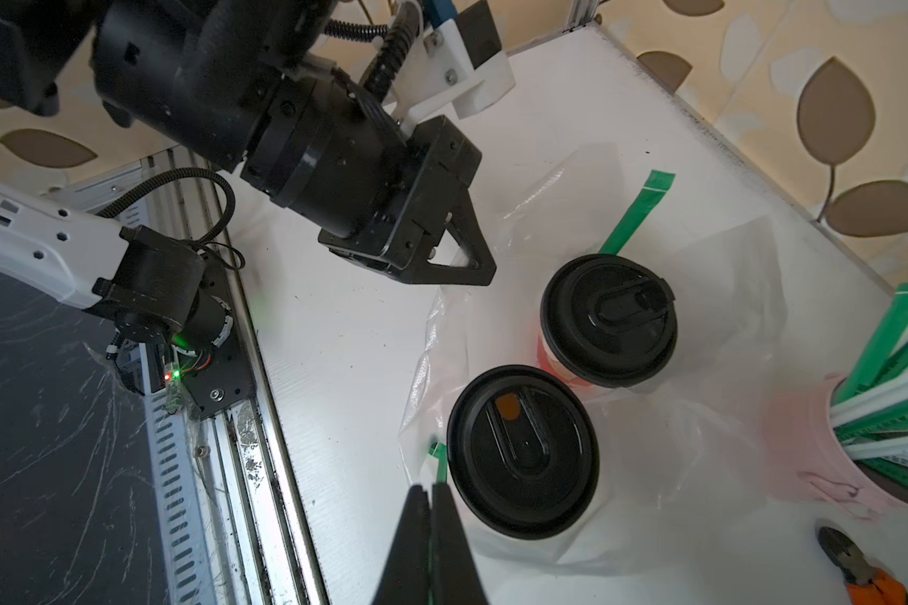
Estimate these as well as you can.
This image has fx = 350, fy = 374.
the lid at <521, 443> aperture needed (centimeters) ... 9.0
camera depth of the pink cup at <810, 467> (centimeters) ... 28.6
